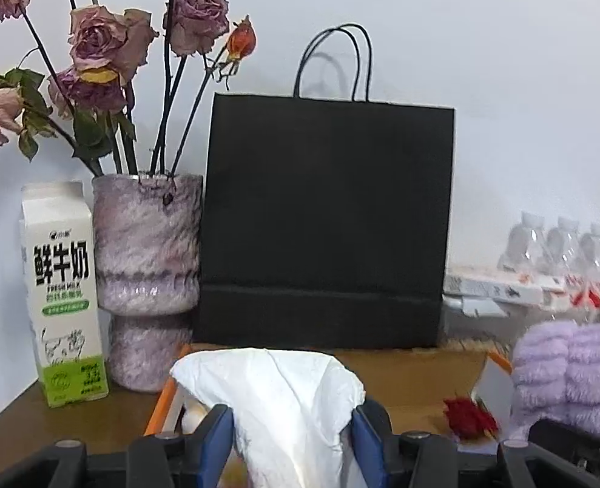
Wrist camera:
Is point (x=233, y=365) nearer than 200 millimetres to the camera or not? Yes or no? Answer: Yes
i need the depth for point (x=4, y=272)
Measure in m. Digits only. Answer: 0.571
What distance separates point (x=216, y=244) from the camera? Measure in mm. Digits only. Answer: 463
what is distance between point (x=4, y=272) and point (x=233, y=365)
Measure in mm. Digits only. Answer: 592
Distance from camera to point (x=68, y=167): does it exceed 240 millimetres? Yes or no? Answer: Yes
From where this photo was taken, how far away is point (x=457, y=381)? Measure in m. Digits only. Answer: 0.464
